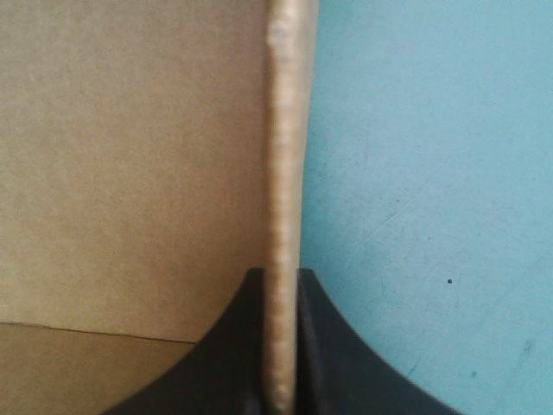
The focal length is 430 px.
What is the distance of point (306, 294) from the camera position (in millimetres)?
101

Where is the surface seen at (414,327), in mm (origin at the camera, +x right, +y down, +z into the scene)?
(90, 91, 280)

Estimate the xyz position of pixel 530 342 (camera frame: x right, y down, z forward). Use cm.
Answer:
(16.2, 9.9, 27.4)

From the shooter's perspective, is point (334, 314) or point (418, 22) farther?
point (418, 22)

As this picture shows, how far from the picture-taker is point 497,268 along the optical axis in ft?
0.921

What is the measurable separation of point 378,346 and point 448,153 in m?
0.137

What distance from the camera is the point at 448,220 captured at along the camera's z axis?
287 mm

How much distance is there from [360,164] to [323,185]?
2.9 centimetres

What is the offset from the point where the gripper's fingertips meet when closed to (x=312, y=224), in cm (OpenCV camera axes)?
(2.4, -0.7, 17.0)

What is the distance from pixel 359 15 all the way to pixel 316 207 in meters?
0.141

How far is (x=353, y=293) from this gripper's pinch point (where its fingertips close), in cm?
17.5

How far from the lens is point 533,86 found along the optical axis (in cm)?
29.4

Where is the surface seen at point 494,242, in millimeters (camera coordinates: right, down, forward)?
(144, 36, 283)

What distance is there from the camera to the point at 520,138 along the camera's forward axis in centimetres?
29.0

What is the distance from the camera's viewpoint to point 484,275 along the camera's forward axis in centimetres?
28.1

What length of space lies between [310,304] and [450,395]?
22.9cm

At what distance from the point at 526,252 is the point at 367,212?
0.342 feet

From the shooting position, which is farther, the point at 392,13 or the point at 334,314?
the point at 392,13

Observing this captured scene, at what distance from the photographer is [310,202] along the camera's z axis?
0.966 feet

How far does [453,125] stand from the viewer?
29.4 cm

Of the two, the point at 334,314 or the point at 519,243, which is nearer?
the point at 334,314

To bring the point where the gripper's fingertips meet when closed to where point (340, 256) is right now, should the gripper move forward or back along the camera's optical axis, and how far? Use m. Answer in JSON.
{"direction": "forward", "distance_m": 0.166}

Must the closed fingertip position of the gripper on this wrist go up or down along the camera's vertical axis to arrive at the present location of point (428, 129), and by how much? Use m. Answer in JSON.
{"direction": "up", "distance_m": 0.072}

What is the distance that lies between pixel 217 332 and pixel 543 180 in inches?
10.91

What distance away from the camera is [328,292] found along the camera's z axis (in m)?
0.286
